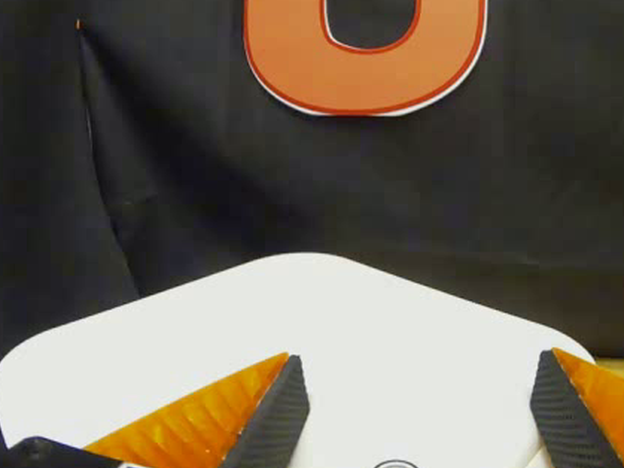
Operator: The point at (x=447, y=48) or the point at (x=253, y=444): which one is nearer the camera?
Robot: The point at (x=253, y=444)
Operator: Is it the point at (x=414, y=58) or the point at (x=185, y=76) that's closer to the camera?
Robot: The point at (x=414, y=58)
Operator: Give me the range from the camera to the point at (x=508, y=119).
Robot: 371 mm
Operator: Could you estimate how far the point at (x=383, y=14) is from the camera?
Robot: 394 mm
Operator: The point at (x=414, y=58) and the point at (x=253, y=444): distance?
Robot: 387 mm
Operator: the depth at the point at (x=539, y=63)?
Robot: 339 mm
Operator: Checking: how far is the point at (x=185, y=76) from the point at (x=508, y=119)?
Robot: 375 mm
